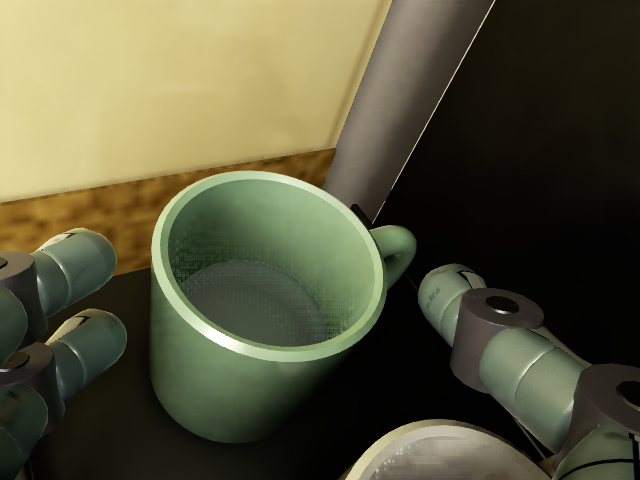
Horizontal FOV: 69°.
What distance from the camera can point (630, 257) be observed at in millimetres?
188

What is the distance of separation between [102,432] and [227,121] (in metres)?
0.135

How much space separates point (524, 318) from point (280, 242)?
0.308 ft

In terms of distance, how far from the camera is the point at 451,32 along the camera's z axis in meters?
0.251

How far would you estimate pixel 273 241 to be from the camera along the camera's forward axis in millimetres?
173

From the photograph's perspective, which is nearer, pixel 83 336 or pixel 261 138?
pixel 83 336

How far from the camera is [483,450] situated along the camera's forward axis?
116 millimetres

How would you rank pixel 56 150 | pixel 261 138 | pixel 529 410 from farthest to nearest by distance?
1. pixel 261 138
2. pixel 56 150
3. pixel 529 410

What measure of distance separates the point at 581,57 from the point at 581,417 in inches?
6.29

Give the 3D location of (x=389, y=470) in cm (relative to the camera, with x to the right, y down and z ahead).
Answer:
(1.9, 6.3, 12.8)

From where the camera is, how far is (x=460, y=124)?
0.790 ft

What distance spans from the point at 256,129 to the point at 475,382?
0.528ft

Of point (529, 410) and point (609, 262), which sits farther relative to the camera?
point (609, 262)

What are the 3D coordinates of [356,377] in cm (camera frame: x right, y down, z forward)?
(1.5, 5.8, 19.5)

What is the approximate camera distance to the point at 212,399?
133mm

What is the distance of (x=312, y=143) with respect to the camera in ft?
0.839

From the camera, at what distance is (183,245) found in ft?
0.489

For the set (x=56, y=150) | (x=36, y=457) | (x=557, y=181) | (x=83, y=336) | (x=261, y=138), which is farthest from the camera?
(x=261, y=138)

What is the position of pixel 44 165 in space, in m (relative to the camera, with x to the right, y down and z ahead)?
(-0.107, -0.029, 0.181)

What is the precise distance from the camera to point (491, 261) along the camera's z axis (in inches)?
9.65

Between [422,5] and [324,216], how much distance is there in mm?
134

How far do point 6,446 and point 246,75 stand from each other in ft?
0.519

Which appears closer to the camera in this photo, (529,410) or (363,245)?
(529,410)
